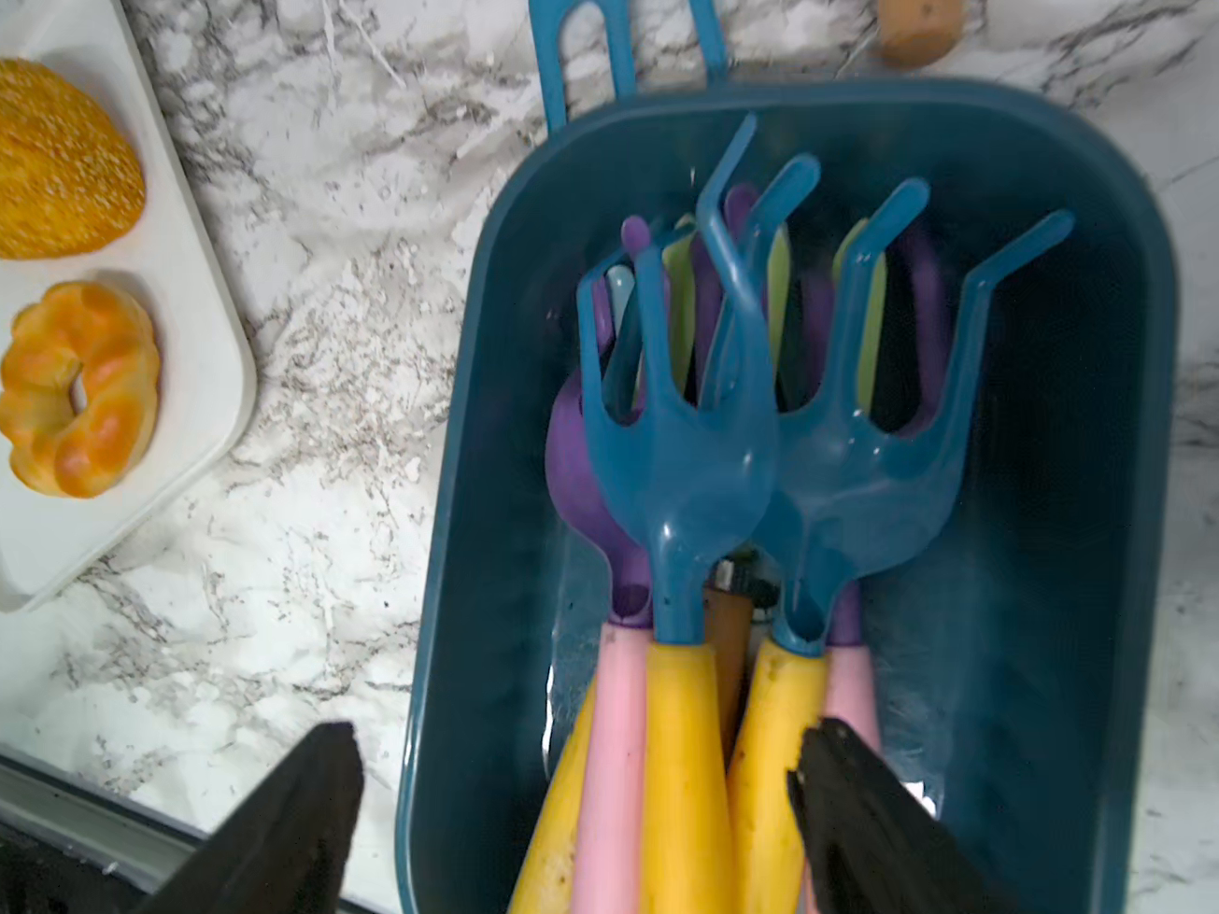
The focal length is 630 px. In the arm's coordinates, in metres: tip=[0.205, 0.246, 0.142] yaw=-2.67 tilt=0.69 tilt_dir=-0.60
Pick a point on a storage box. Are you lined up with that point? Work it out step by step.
Storage box: pixel (1065, 542)
Spot straight below the gripper: (682, 658)
Offset right in the image ≈ 0.089 m
Offset up in the image ≈ 0.027 m
Image right, in the arm's axes = (cos(yaw), sin(yaw)) = (cos(-2.67), sin(-2.67)) = (-0.891, -0.454)
Image up, in the arm's axes = (-sin(yaw), cos(yaw)) = (0.454, -0.891)
Move = offset right × image right + offset up × image up = 0.089 × (-0.891, -0.454) + 0.027 × (0.454, -0.891) = (-0.067, -0.064) m
New position = tip + move = (0.205, 0.246) + (-0.067, -0.064) = (0.138, 0.182) m
Length of the move = √((-0.067)² + (-0.064)²) = 0.093 m
Lined up (within 0.02 m)? 0.093 ≥ 0.02, so no
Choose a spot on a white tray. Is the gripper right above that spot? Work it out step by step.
White tray: pixel (33, 561)
Spot straight below the gripper: (682, 658)
Offset right in the image ≈ -0.384 m
Offset up in the image ≈ 0.003 m
Image right, in the arm's axes = (cos(yaw), sin(yaw)) = (cos(-2.67), sin(-2.67)) = (-0.891, -0.454)
Image up, in the arm's axes = (-sin(yaw), cos(yaw)) = (0.454, -0.891)
Move = offset right × image right + offset up × image up = -0.384 × (-0.891, -0.454) + 0.003 × (0.454, -0.891) = (0.344, 0.172) m
New position = tip + move = (0.205, 0.246) + (0.344, 0.172) = (0.549, 0.418) m
Length of the move = √(0.344² + 0.172²) = 0.385 m
Lined up (within 0.02 m)? 0.385 ≥ 0.02, so no
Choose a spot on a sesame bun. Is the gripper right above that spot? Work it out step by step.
Sesame bun: pixel (14, 160)
Spot straight below the gripper: (682, 658)
Offset right in the image ≈ -0.340 m
Offset up in the image ≈ 0.195 m
Image right, in the arm's axes = (cos(yaw), sin(yaw)) = (cos(-2.67), sin(-2.67)) = (-0.891, -0.454)
Image up, in the arm's axes = (-sin(yaw), cos(yaw)) = (0.454, -0.891)
Move = offset right × image right + offset up × image up = -0.340 × (-0.891, -0.454) + 0.195 × (0.454, -0.891) = (0.391, -0.019) m
New position = tip + move = (0.205, 0.246) + (0.391, -0.019) = (0.596, 0.227) m
Length of the move = √(0.391² + (-0.019)²) = 0.391 m
Lined up (within 0.02 m)? 0.391 ≥ 0.02, so no
